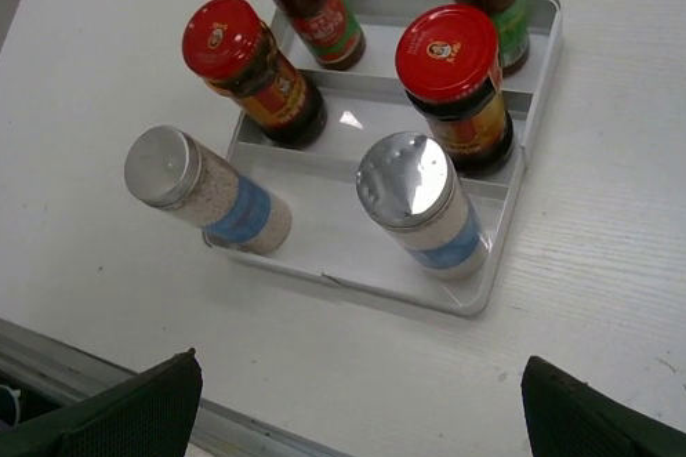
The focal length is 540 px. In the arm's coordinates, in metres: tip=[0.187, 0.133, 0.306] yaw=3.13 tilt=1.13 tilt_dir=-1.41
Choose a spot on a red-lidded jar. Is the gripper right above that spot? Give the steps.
Red-lidded jar: at (447, 50)
Going straight down, the gripper lands at: (503, 405)
Gap right in the image ≈ -0.006 m
Gap up in the image ≈ 0.214 m
Image right, in the arm's axes = (cos(yaw), sin(yaw)) = (cos(3.13), sin(3.13)) = (-1.000, 0.012)
Image up, in the arm's axes = (-sin(yaw), cos(yaw)) = (-0.012, -1.000)
Move = gap right · image right + gap up · image up = -0.006 · (-1.000, 0.012) + 0.214 · (-0.012, -1.000) = (0.003, -0.214) m
Target = tip + move = (0.187, 0.133) + (0.003, -0.214) = (0.190, -0.081) m
Distance to move = √(0.003² + (-0.214)²) = 0.214 m
Lined up (within 0.02 m)? 0.214 ≥ 0.02, so no
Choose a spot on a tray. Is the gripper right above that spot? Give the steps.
Tray: at (334, 246)
Going straight down, the gripper lands at: (503, 405)
Gap right in the image ≈ -0.145 m
Gap up in the image ≈ 0.141 m
Image right, in the arm's axes = (cos(yaw), sin(yaw)) = (cos(3.13), sin(3.13)) = (-1.000, 0.012)
Image up, in the arm's axes = (-sin(yaw), cos(yaw)) = (-0.012, -1.000)
Move = gap right · image right + gap up · image up = -0.145 · (-1.000, 0.012) + 0.141 · (-0.012, -1.000) = (0.143, -0.143) m
Target = tip + move = (0.187, 0.133) + (0.143, -0.143) = (0.330, -0.010) m
Distance to move = √(0.143² + (-0.143)²) = 0.202 m
Lined up (within 0.02 m)? 0.202 ≥ 0.02, so no
